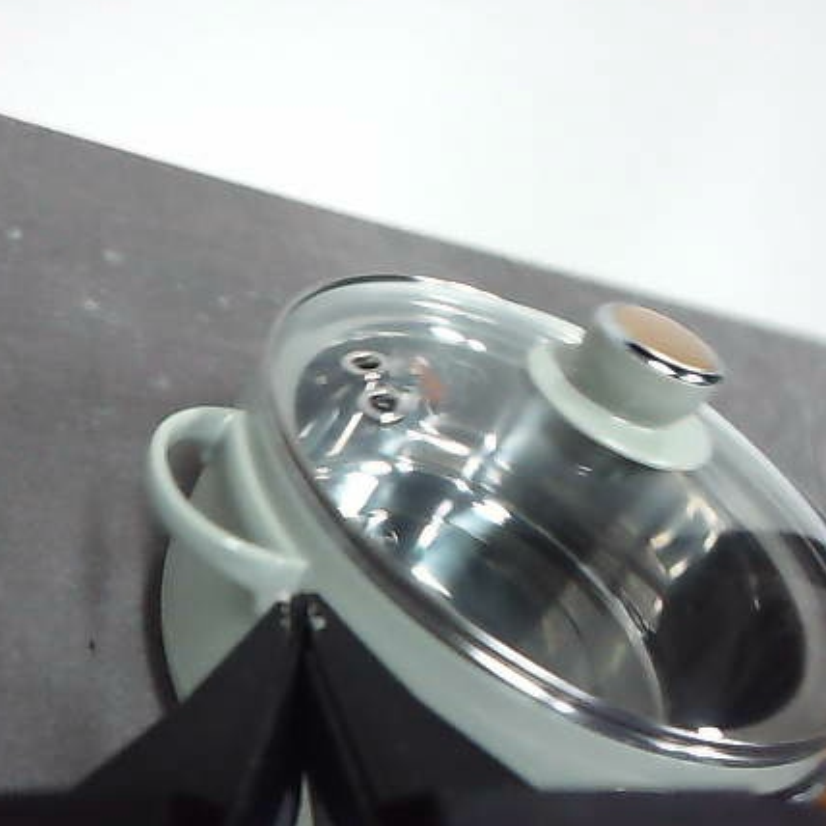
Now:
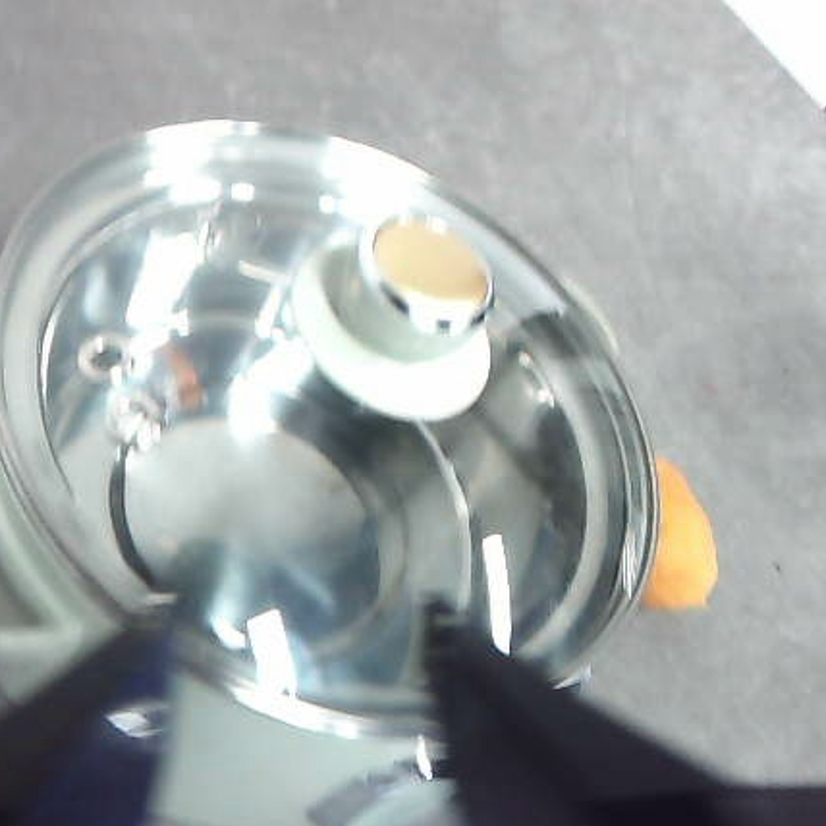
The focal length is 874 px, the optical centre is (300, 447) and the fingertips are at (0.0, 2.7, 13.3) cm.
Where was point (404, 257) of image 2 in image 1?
[643, 324]
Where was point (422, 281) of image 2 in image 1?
[659, 343]
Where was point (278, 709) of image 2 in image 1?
[500, 665]
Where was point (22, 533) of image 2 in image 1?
[267, 476]
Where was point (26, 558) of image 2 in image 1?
[265, 501]
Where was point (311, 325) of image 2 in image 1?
[548, 382]
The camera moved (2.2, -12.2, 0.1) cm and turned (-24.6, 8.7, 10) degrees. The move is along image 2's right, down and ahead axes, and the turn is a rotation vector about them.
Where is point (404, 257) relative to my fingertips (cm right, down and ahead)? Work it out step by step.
Same point in image 1: (643, 324)
Lens distortion: small
Without the rotation = (643, 324) rotated by (24.6, -8.7, -10) degrees = (479, -152)
Parallax in y = -152 - 257 = -409 px
Pixels from centre = -152 - 447 = -599 px
Depth = (focal length * move down - pixels from centre * move ahead) / parallax = (874 * (-12.2) - (-599) * 0.1) / (-409) = (-10662.8 - (-59.9)) / (-409) = -10602.9 / (-409) = 25.9 cm
Right of the camera = (x - centre x) * depth / focal length = (404 - 300) * 25.9 / 874 = 3.1 cm
Down from the camera = (y - centre y) * depth / focal length = (257 - 447) * 25.9 / 874 = -5.6 cm
Offset = (right, down, depth) - fingertips = (3.1, -5.6, 25.9) - (0.0, 2.7, 13.3) = (3.1, -8.3, 12.6) cm
Between the fingers? no
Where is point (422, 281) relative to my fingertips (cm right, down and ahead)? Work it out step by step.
Same point in image 1: (659, 343)
Lens distortion: small
Without the rotation = (659, 343) rotated by (24.6, -8.7, -10) degrees = (497, -129)
Parallax in y = -129 - 281 = -410 px
Pixels from centre = -129 - 447 = -576 px
Depth = (focal length * move down - pixels from centre * move ahead) / parallax = (874 * (-12.2) - (-576) * 0.1) / (-410) = (-10662.8 - (-57.6)) / (-410) = -10605.2 / (-410) = 25.9 cm
Right of the camera = (x - centre x) * depth / focal length = (422 - 300) * 25.9 / 874 = 3.6 cm
Down from the camera = (y - centre y) * depth / focal length = (281 - 447) * 25.9 / 874 = -4.9 cm
Offset = (right, down, depth) - fingertips = (3.6, -4.9, 25.9) - (0.0, 2.7, 13.3) = (3.6, -7.6, 12.6) cm
Between the fingers? no
